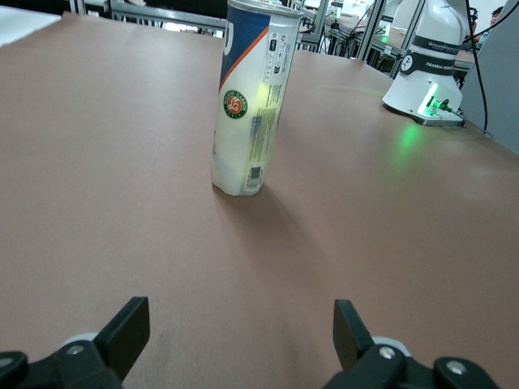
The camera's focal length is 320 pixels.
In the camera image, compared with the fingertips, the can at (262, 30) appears higher.
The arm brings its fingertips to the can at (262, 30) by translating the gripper 0.01 meters to the right, 0.20 meters up and 0.14 meters forward.
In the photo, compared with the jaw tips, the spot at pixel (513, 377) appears lower.
